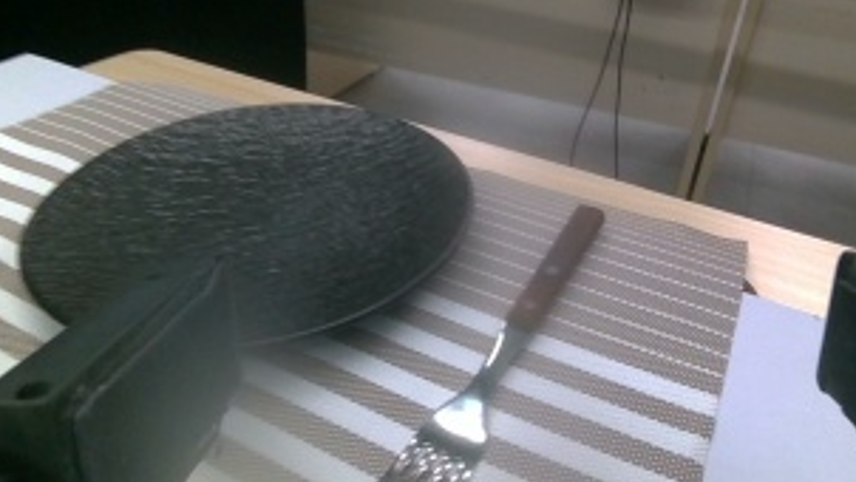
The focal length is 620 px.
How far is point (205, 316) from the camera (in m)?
0.076
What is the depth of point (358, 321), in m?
0.266
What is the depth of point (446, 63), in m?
1.547
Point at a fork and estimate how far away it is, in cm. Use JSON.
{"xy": [497, 361], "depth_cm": 25.0}
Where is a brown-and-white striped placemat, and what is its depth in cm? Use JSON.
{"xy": [610, 460], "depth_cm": 21.6}
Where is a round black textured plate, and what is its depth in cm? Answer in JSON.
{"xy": [256, 211], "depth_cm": 31.7}
